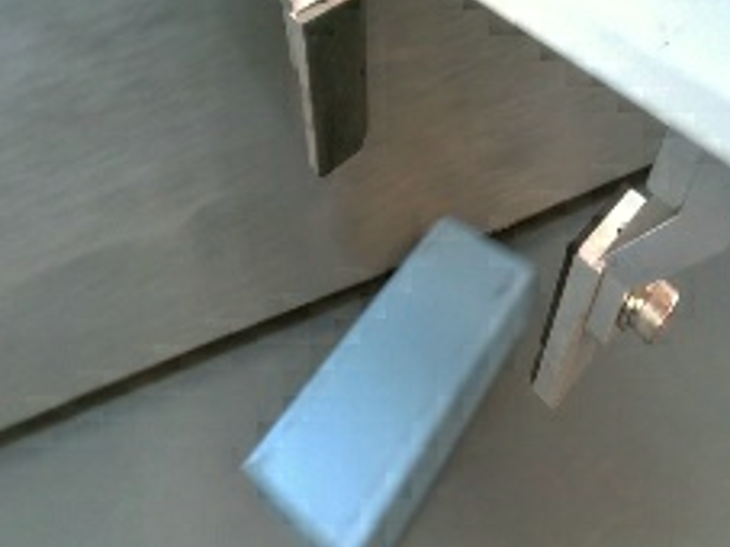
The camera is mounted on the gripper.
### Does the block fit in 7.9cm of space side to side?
Yes.

